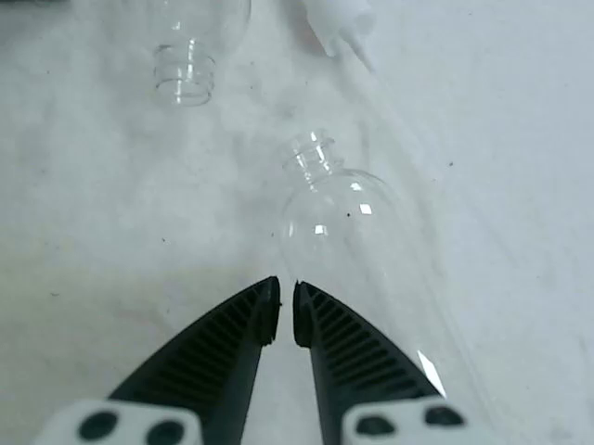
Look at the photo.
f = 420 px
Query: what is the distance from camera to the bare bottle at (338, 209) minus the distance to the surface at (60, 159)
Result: 1.0 inches
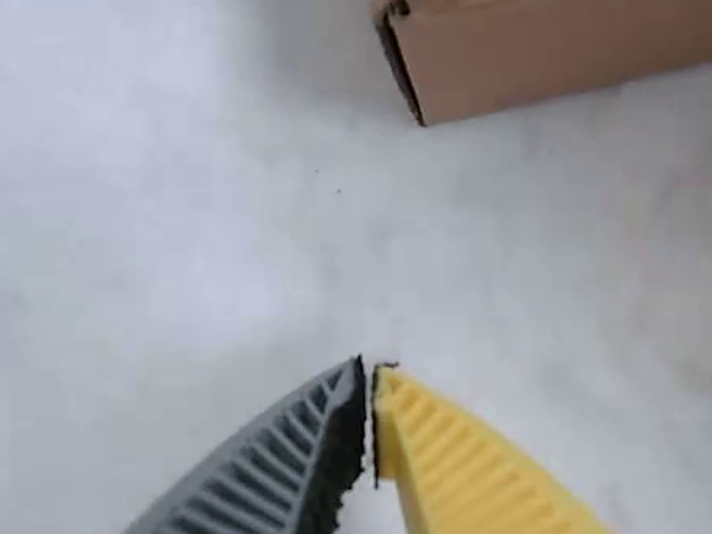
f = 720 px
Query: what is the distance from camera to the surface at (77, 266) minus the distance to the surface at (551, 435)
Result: 1.2 inches
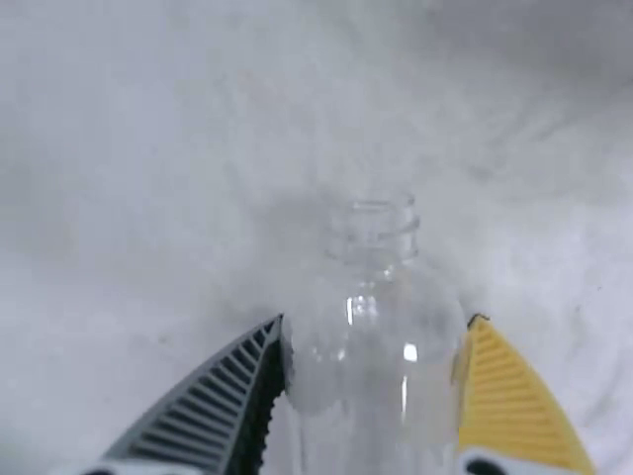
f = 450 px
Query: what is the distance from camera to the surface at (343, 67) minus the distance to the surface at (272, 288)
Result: -0.9 inches
